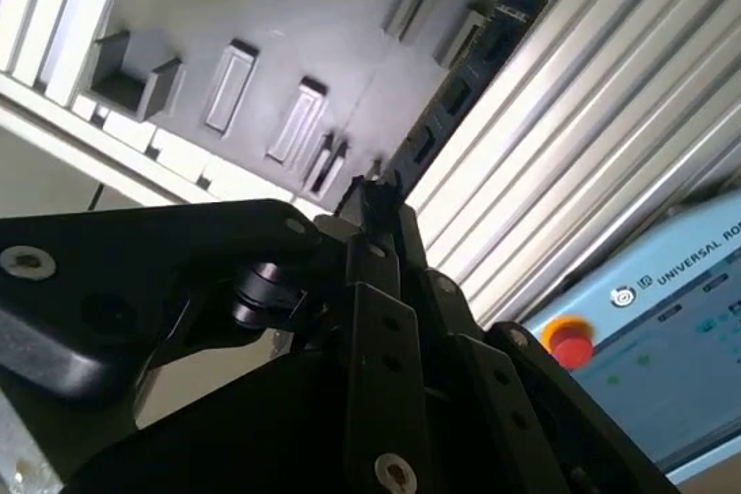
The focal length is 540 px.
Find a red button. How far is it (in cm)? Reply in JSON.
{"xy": [570, 344], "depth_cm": 37.2}
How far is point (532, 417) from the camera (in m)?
0.085
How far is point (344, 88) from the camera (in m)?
0.334
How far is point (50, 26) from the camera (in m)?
0.329
